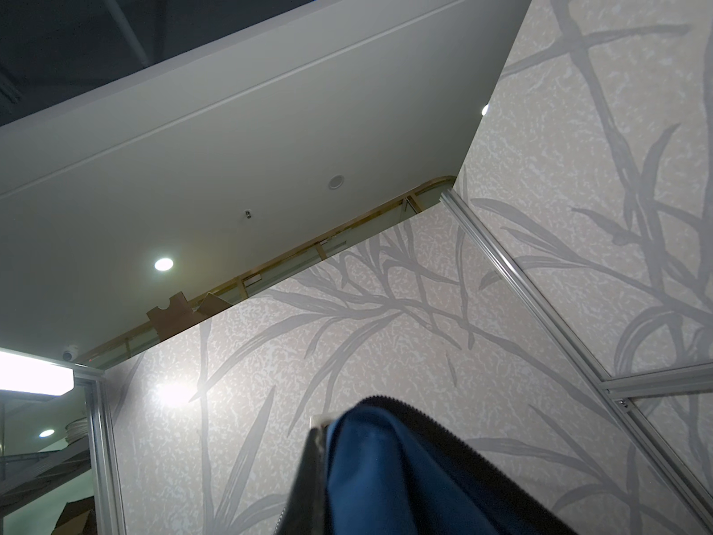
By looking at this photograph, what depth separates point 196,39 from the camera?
1.390 meters

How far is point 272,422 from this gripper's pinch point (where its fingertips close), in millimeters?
654

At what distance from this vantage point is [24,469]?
62.78 inches

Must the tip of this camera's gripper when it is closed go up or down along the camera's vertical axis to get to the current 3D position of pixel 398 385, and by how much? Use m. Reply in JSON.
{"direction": "down", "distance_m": 0.201}

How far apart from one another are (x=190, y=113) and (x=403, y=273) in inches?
51.34

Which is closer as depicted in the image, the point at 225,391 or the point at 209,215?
the point at 225,391

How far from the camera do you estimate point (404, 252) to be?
836mm

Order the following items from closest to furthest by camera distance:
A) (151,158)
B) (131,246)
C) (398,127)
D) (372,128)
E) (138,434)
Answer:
(138,434) < (151,158) < (131,246) < (372,128) < (398,127)

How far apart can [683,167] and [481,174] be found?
13.95 inches

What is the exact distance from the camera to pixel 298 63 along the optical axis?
4.900ft

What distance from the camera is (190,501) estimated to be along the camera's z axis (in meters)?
0.594

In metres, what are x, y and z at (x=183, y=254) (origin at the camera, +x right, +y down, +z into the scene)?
(-1.273, -0.086, 2.090)

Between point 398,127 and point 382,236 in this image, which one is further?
point 398,127

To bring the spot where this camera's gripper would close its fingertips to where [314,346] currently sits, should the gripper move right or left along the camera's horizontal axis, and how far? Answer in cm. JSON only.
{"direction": "left", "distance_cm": 9.5}

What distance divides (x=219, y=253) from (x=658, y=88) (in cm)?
237.8

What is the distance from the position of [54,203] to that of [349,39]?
1.664 metres

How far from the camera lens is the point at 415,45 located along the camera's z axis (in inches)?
70.51

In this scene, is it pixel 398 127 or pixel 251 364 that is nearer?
pixel 251 364

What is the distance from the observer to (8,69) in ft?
4.444

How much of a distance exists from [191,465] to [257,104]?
151.8 centimetres

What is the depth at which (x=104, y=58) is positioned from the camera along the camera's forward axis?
1357 mm

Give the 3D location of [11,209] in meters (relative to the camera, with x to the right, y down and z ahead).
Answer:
(-1.630, -0.260, 1.258)

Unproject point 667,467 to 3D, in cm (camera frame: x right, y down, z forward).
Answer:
(57.7, 35.1, 62.5)

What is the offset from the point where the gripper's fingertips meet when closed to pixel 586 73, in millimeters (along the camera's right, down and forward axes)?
(353, -323, 400)

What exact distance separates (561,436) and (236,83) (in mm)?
1696

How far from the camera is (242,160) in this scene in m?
1.749

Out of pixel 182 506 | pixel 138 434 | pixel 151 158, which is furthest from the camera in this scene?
pixel 151 158
